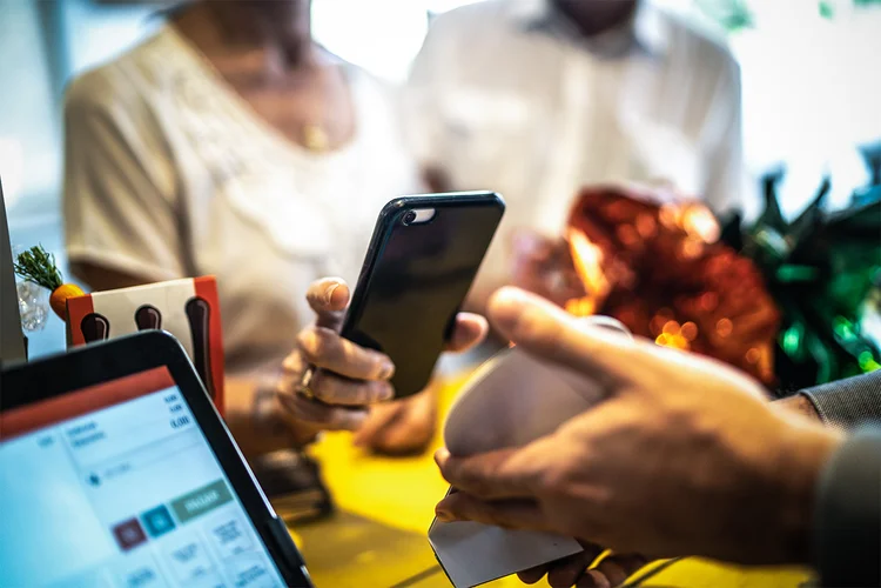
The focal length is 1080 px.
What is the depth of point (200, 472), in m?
0.545
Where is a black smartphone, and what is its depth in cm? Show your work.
Position in the image: (419, 279)
Endpoints: (396, 396), (457, 194)
Apparent span = √((457 − 396)² + (396 − 194)²) = 211 px
True span ≈ 13.3 cm
Depth = focal length × true span ÷ apparent span = 1080 × 13.3 ÷ 211 = 68.1 cm
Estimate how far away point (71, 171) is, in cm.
98.1
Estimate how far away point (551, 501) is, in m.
0.484
